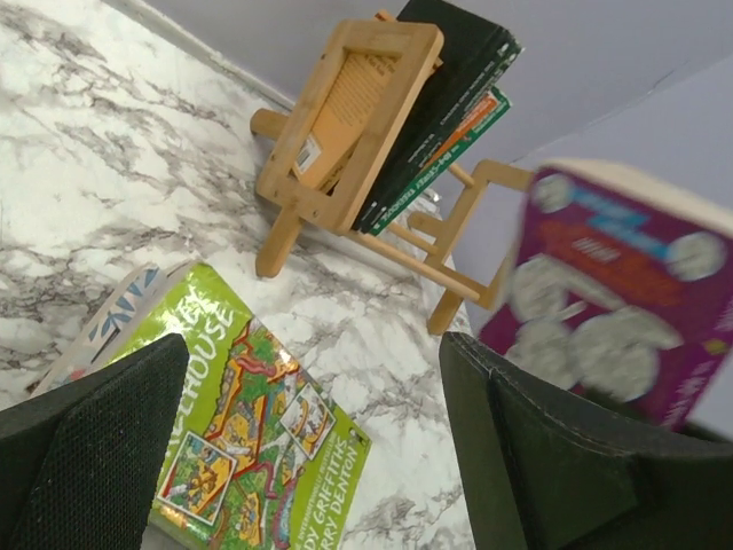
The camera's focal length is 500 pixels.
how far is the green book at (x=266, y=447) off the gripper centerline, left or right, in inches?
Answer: left 1.5 inches
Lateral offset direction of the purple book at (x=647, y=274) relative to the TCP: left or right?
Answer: right
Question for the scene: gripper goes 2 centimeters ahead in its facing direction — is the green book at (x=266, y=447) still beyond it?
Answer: yes
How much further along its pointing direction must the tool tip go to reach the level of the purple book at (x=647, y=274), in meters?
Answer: 0.090 meters
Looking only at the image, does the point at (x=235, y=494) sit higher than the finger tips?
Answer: no
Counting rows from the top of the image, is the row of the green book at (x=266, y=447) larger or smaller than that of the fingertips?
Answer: larger
